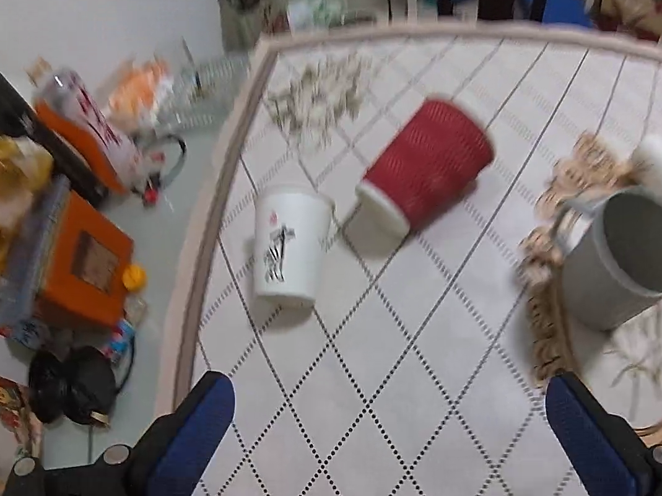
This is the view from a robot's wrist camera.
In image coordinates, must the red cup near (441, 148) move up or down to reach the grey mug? Down
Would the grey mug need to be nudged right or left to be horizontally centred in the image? Left
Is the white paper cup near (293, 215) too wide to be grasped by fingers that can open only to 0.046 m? Yes
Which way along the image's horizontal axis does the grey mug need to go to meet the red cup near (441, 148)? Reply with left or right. Left
